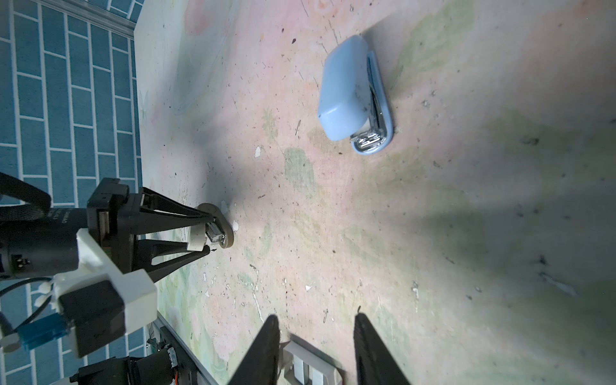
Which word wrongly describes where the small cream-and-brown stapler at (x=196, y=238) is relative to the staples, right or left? right
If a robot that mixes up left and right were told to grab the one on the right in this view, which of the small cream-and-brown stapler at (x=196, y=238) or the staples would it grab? the small cream-and-brown stapler
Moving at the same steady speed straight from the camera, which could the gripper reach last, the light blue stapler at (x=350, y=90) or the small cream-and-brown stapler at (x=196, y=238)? the small cream-and-brown stapler
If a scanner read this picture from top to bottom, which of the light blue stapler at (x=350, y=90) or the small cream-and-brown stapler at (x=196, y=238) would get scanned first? the light blue stapler
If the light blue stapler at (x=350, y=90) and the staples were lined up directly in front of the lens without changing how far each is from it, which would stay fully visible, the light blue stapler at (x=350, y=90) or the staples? the light blue stapler
